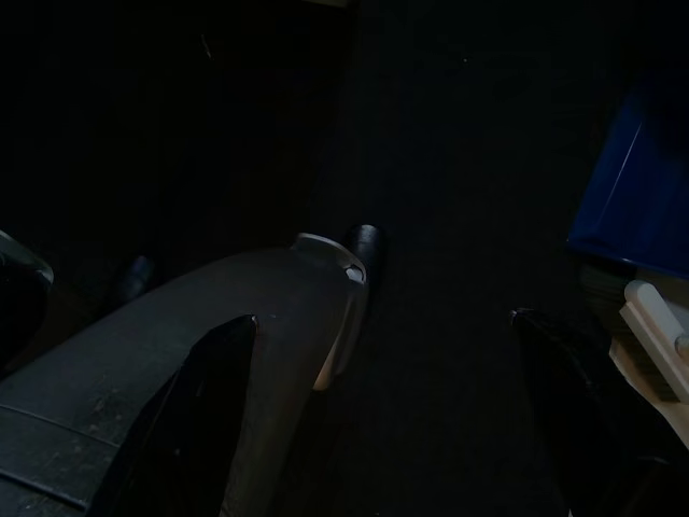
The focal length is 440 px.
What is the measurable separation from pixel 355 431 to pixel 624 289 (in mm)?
404

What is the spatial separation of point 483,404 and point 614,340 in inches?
7.69

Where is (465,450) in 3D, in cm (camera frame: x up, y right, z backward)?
(-28.4, 17.3, -62.5)

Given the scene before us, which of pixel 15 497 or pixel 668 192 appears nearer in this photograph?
pixel 15 497

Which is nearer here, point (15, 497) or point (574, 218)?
point (15, 497)

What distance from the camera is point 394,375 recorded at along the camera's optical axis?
2.023 feet

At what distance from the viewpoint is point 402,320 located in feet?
1.992

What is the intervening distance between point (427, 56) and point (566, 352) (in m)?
0.552

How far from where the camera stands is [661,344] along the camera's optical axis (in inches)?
19.14

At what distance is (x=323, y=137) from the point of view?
57.6 cm

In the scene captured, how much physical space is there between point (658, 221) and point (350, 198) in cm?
38.9

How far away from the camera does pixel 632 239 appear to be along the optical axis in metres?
0.538

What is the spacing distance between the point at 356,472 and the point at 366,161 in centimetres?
45.3

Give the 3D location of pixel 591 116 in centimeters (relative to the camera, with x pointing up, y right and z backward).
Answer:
(18.4, 32.2, -56.0)

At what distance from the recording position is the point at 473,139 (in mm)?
572

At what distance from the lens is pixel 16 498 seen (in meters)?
0.084

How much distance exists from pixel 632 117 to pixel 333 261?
0.461m

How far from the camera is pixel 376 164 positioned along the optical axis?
22.83 inches

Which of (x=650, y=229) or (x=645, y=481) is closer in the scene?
(x=645, y=481)

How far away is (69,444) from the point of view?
0.303ft

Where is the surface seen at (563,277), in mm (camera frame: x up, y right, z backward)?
(-28, 298, -589)
